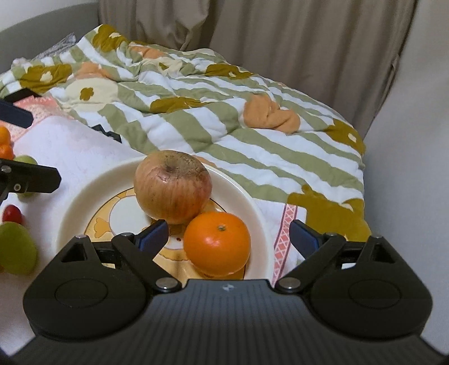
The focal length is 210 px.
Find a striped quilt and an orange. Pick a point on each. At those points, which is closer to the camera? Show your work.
Striped quilt: at (224, 112), depth: about 65.5 cm
Orange: at (217, 243), depth: about 15.7 cm
Compare the depths: 15.7 < 65.5
Closer to the camera: orange
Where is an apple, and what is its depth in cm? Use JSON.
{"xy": [172, 186], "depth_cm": 16.5}
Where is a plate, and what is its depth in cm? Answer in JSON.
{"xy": [75, 202], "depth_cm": 16.6}
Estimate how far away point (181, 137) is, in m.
0.552
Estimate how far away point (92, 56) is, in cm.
82.6
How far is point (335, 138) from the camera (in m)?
0.753
